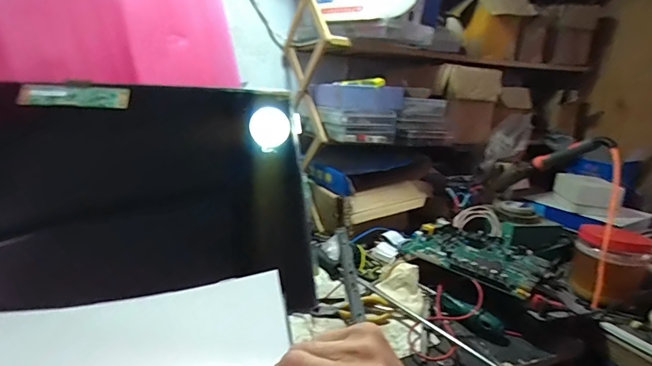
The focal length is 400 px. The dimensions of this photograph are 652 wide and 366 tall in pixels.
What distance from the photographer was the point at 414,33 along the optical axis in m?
0.72

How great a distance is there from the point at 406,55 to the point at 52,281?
87.7 centimetres

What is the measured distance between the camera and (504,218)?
2.427 ft

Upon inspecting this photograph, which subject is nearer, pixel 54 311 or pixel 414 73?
pixel 54 311

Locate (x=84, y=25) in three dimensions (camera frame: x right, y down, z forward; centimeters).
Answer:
(-41.2, -26.9, 69.2)

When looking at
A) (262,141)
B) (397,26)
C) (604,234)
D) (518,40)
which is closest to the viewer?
(604,234)

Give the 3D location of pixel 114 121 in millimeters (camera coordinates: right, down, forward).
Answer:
(-462, -133, 882)

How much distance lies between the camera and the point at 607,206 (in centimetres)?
78.6

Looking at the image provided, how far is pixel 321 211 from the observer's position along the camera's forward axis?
2.737ft

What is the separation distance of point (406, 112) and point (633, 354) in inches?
19.20

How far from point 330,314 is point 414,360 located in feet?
0.41

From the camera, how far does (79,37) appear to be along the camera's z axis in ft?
2.27

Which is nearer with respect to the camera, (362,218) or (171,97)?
(362,218)

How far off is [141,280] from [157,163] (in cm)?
27.6

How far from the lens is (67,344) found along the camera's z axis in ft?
1.50

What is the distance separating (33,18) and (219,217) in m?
0.54

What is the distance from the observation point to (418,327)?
0.54 metres

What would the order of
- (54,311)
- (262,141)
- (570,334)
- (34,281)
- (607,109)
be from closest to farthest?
(54,311)
(570,334)
(34,281)
(607,109)
(262,141)

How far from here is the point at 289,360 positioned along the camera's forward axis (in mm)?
239

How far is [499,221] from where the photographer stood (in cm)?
74.1

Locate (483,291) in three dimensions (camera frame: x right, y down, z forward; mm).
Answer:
(217, 149, 556)

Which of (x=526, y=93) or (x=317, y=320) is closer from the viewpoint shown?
(x=317, y=320)

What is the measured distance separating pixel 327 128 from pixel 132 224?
52.8 cm
